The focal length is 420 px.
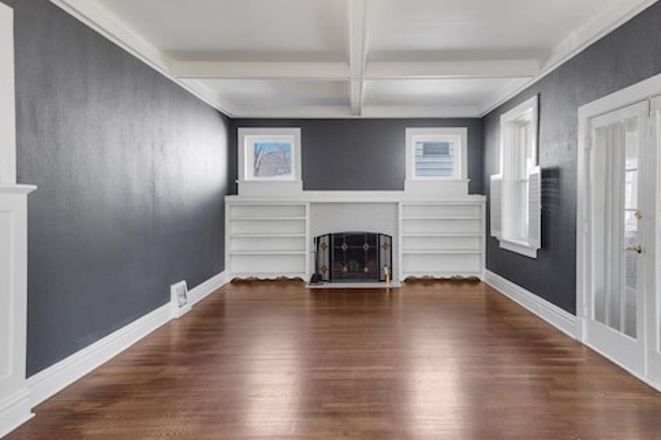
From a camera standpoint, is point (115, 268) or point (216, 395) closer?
point (216, 395)

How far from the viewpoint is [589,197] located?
3444 millimetres

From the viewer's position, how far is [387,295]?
5.71m

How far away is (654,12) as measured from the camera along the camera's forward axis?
8.74ft

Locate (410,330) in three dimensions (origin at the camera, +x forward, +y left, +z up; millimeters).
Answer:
(4118, -796, -1082)

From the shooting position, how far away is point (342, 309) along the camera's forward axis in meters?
5.02

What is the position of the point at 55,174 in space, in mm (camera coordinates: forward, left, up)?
(2955, 1827, 309)

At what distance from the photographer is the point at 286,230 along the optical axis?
6954 millimetres

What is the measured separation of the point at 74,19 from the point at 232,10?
1.11 m

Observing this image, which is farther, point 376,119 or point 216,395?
point 376,119

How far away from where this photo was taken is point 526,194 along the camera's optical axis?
17.1 feet

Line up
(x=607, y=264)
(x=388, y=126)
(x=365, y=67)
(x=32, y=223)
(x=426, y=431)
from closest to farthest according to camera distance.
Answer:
(x=426, y=431) → (x=32, y=223) → (x=607, y=264) → (x=365, y=67) → (x=388, y=126)

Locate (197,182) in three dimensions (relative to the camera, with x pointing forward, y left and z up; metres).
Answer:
(5.55, 1.70, 0.49)

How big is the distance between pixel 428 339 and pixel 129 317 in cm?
269

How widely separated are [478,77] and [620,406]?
3.33m

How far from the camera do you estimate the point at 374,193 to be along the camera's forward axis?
22.3 ft

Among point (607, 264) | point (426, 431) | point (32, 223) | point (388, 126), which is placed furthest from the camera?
point (388, 126)

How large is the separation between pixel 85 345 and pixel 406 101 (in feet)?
16.0

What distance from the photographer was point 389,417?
245 cm

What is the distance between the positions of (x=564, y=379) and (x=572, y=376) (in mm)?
96

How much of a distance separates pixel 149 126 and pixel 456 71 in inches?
126

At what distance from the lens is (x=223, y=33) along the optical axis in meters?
3.85

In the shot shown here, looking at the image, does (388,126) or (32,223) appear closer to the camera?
(32,223)
